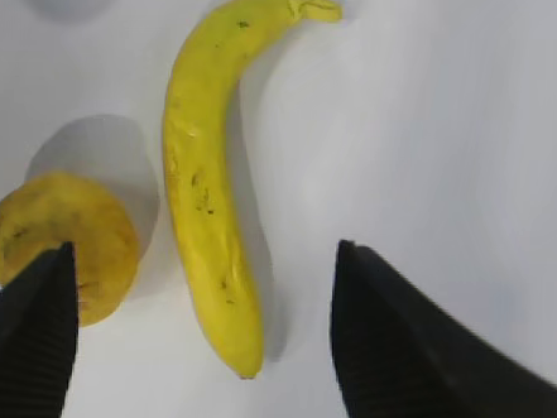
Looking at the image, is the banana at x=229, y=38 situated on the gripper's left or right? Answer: Right
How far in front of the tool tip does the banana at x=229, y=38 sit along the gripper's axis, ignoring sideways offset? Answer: 200 mm
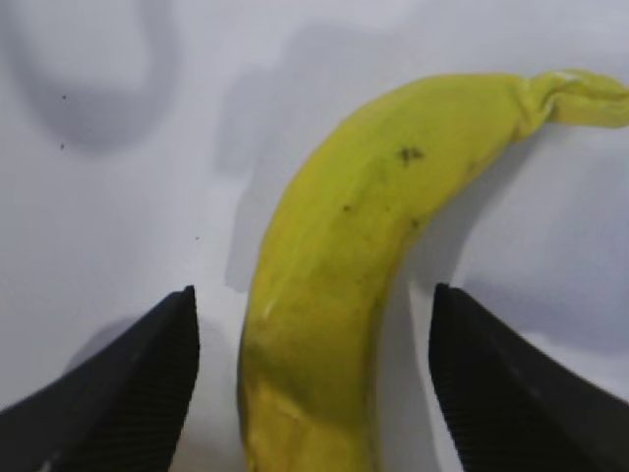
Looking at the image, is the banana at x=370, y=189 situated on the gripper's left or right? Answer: Right
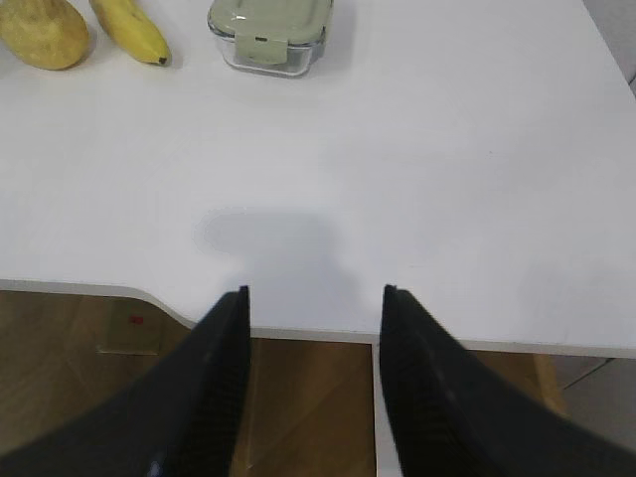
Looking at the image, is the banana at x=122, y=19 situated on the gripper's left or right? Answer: Left
